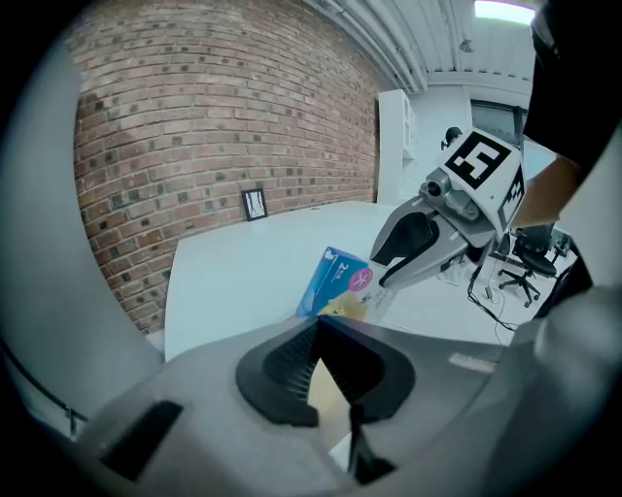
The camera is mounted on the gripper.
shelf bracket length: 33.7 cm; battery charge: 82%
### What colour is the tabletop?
White

### Quick one: depth of the spot at pixel <334, 290>?
It's about 141 millimeters away.

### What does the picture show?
A fisheye view from a gripper shows a white table with a colourful box and a small framed picture, a brick wall behind, and another gripper with a black-and-white marker on the right.

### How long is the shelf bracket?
The shelf bracket is 33.7 cm long.

### Going by depth from the camera, is the box at <336, 282> the nearer one relative to the spot at pixel <273, 337>?
No.

### What is the true 3D distance from the spot at pixel <273, 337> to the box at <336, 282>?
It's about 79 millimeters.

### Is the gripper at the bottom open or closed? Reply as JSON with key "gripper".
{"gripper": "open"}

### Determine whether the spot at pixel <260, 130> is located at a distance greater than 1000 millimeters from the camera.
No.

